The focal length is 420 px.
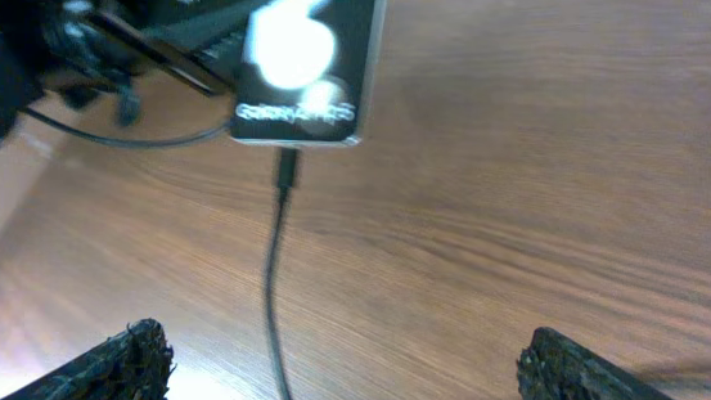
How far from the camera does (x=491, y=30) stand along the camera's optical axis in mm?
376

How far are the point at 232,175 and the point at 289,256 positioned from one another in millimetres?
147

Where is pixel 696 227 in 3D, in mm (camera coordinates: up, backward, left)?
(-15, -235, -192)

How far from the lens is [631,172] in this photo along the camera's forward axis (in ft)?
0.87

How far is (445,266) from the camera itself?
296mm

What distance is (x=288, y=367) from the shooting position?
0.32 meters

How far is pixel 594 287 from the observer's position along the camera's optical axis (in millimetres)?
246

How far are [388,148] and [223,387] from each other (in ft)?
0.80

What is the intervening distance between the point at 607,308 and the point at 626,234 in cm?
4.6

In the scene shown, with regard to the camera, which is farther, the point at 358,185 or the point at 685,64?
the point at 358,185

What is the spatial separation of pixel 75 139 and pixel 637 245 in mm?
853

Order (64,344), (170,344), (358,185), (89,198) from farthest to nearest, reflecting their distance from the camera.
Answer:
(89,198)
(64,344)
(170,344)
(358,185)

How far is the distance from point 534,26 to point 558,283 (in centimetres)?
22.5

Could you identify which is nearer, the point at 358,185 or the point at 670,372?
the point at 670,372

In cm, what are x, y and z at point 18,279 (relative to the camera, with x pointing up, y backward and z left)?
(-11.7, -60.3, 49.5)

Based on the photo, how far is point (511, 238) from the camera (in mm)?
283

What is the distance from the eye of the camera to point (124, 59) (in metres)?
0.24

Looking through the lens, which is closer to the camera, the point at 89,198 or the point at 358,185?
the point at 358,185

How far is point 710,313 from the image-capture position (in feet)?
0.71

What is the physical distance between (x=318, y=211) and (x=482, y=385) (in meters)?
0.20

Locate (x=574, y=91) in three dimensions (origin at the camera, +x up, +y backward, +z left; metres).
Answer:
(0.080, -0.309, -0.162)

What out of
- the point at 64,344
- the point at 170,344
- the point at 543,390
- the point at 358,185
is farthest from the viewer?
the point at 64,344

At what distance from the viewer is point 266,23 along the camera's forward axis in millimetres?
202
